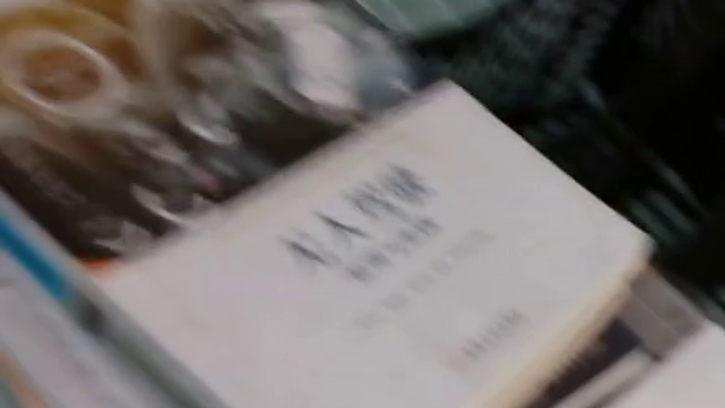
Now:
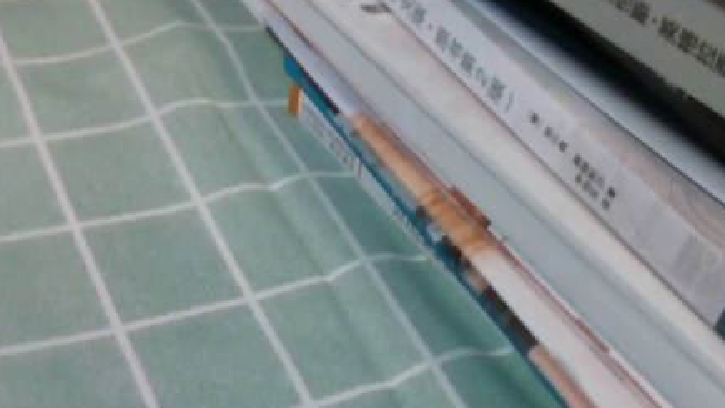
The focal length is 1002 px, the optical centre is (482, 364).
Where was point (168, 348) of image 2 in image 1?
out of view
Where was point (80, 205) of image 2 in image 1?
out of view
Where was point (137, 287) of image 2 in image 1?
out of view
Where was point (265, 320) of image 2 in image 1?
out of view
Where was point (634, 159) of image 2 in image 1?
out of view
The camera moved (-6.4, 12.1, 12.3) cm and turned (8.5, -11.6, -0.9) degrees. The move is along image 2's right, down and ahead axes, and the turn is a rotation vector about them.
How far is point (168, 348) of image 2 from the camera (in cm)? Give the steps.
In image 1: out of view, so can't triangulate
Estimated depth ≈ 27.5 cm
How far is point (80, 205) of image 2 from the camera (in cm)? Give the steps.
In image 1: out of view, so can't triangulate
Estimated depth ≈ 30.9 cm
